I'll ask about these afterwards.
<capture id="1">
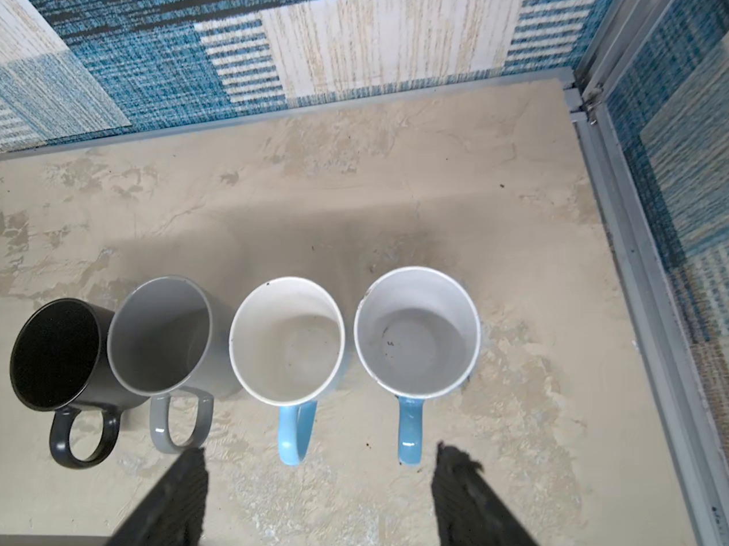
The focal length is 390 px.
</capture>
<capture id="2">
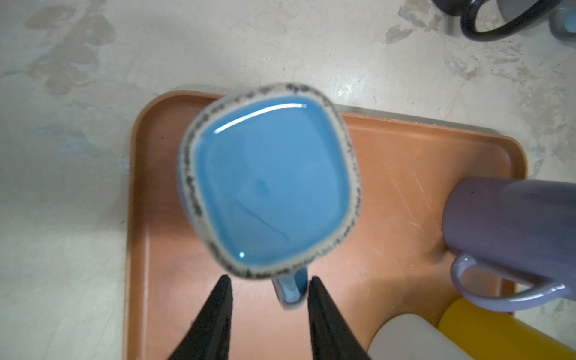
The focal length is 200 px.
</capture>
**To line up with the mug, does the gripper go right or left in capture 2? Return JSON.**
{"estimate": "right"}

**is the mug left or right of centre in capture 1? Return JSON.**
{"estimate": "left"}

